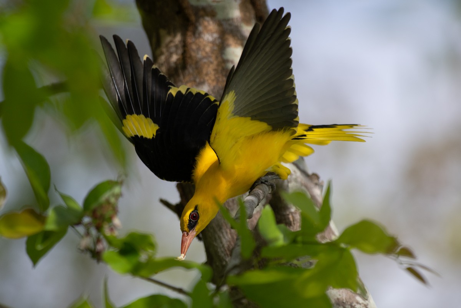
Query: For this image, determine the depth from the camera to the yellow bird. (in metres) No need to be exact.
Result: 0.52 m.
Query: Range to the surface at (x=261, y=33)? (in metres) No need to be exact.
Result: 0.50 m.
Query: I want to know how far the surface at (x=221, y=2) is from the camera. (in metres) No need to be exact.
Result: 0.63 m.
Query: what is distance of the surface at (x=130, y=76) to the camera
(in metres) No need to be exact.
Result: 0.60 m.
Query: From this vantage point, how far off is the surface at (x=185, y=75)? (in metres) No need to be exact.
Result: 0.62 m.
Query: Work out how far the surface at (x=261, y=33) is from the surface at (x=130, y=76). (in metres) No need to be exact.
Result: 0.16 m.
